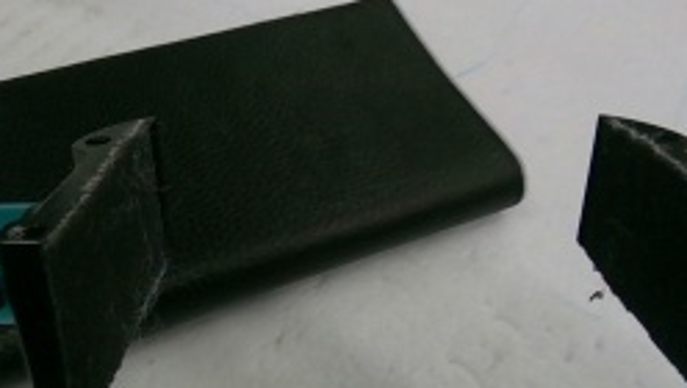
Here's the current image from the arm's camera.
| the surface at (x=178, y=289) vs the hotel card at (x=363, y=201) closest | not in frame |
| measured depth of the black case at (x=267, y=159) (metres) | 0.173 |
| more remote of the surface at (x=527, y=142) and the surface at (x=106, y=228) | surface at (x=527, y=142) |
